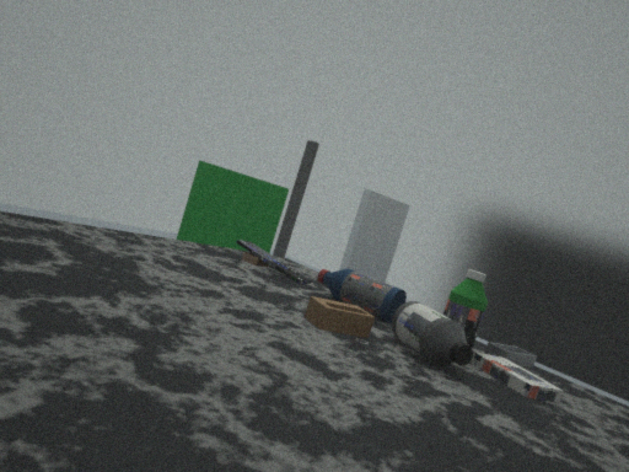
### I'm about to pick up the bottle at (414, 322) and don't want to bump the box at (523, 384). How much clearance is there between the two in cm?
6.8

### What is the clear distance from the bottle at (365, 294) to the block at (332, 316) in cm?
11.0

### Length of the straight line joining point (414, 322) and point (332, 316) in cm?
12.8

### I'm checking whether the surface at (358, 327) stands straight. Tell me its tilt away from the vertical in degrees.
0

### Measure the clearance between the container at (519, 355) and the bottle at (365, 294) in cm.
16.6

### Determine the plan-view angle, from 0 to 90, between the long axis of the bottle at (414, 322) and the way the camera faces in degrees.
22

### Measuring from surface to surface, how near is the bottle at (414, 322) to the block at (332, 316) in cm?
4.7

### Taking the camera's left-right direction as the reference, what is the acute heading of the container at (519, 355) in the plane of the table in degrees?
31

